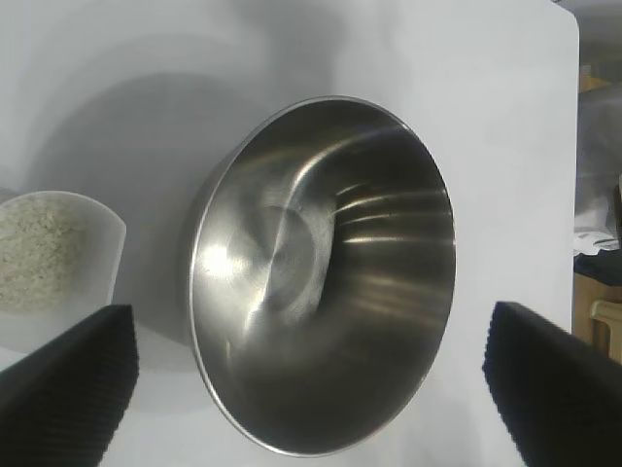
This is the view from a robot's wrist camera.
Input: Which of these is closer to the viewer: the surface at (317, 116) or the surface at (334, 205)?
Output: surface at (317, 116)
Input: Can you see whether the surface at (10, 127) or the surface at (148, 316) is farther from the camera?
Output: surface at (148, 316)
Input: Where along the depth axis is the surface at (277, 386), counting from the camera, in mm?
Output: 335
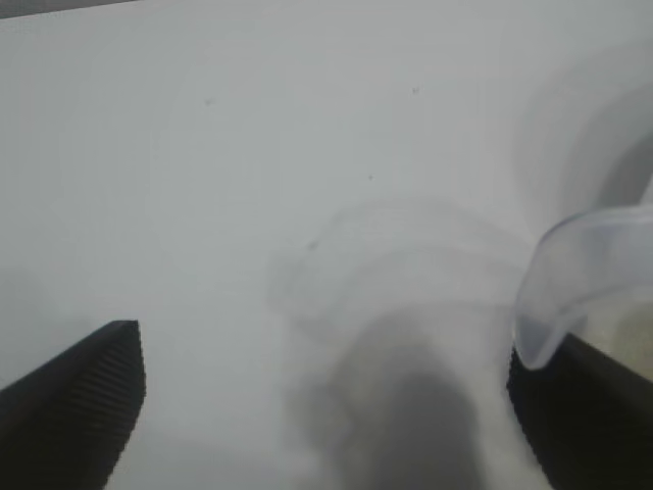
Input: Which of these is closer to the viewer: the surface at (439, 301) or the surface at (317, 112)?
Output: surface at (439, 301)
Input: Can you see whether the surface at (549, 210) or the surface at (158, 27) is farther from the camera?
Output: surface at (158, 27)
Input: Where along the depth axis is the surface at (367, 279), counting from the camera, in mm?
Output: 180
